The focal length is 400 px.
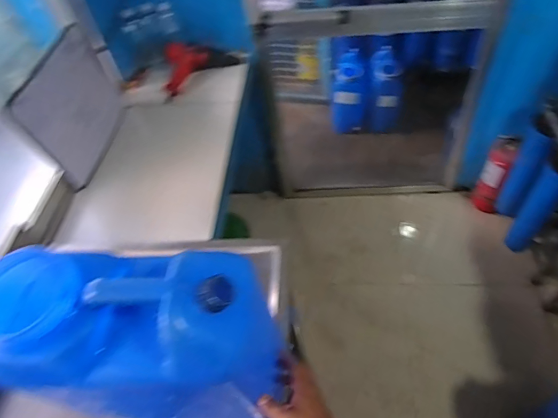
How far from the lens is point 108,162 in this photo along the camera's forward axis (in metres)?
1.244

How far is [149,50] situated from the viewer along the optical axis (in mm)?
1437

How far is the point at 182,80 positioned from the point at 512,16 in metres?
1.135

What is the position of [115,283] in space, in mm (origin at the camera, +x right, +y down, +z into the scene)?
(-182, 84, 479)

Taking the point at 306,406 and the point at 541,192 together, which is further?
the point at 541,192

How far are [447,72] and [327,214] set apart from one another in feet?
3.635

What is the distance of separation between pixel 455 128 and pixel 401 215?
51.7 centimetres

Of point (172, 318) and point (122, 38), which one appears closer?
point (172, 318)

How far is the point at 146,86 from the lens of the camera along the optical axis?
1.368 meters

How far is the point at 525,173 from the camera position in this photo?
58.18 inches

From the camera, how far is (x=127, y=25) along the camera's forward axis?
135.6cm

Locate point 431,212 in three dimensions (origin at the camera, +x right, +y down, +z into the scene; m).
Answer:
(0.777, 0.017, 1.983)

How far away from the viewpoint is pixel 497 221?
1.779 metres

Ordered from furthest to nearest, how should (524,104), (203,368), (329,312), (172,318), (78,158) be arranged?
(329,312) > (524,104) > (78,158) > (203,368) > (172,318)

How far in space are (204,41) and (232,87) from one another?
21.3 centimetres

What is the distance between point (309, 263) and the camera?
2.020 meters

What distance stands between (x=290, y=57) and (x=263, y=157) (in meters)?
0.753

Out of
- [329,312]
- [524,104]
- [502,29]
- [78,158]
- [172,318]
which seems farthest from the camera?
[329,312]

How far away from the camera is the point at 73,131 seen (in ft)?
3.788

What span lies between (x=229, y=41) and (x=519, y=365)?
168.4 centimetres

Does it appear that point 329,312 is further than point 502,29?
Yes

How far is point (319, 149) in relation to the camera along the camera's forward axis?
2344mm

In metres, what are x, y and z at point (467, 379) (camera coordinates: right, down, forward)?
(0.723, 0.654, 1.488)
